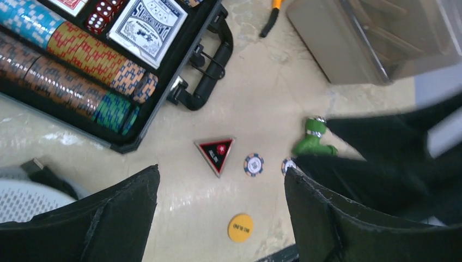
How far laterally do the gripper fingers have to travel to be aligned with the triangle marker at (x=214, y=147)?
Answer:
2.3 centimeters left.
Give the horizontal offset in the image from the fingertips to the green faucet at (x=310, y=147).
Answer:
15.2 centimeters right.
In the direction the gripper is pointing, how far off is the triangle marker at (x=214, y=147)?
Answer:
14.7 centimeters.
Along the tool's pointing axis, how far past the tip is the green faucet at (x=310, y=147)?
Answer:
19.4 centimeters.
